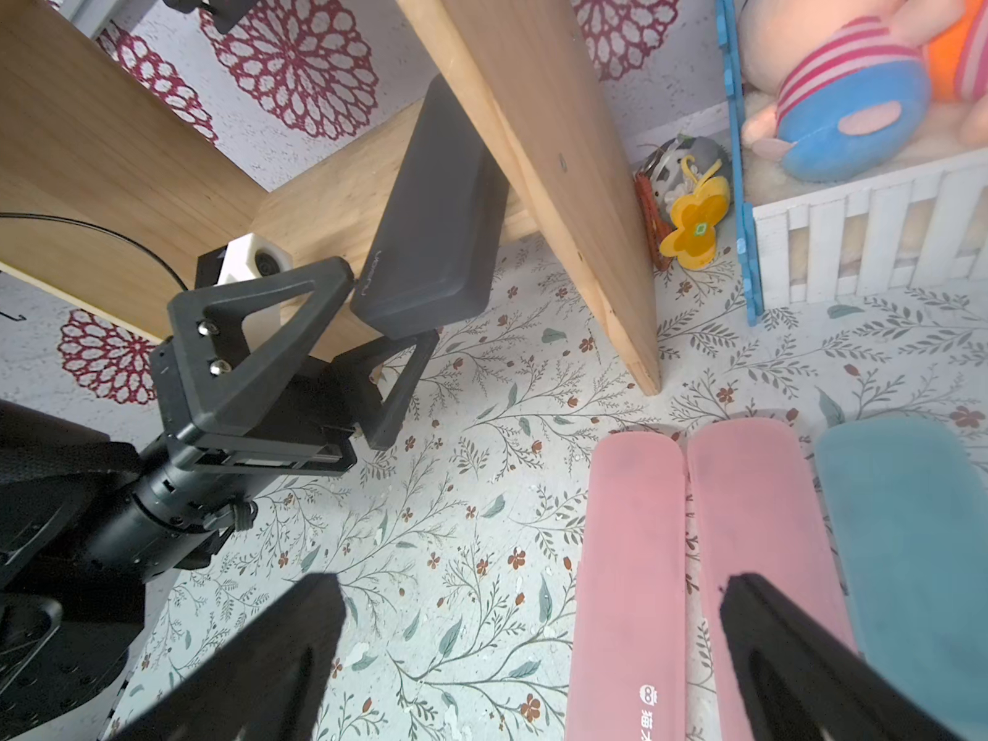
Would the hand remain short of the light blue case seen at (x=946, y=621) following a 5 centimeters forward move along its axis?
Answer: Yep
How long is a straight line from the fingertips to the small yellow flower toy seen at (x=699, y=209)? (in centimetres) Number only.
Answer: 36.0
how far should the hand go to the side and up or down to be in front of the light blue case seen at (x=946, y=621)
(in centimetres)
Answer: right 22.2, down 12.7
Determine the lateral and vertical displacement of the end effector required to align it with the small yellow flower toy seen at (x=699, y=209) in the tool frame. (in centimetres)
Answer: right 14.7, up 3.7
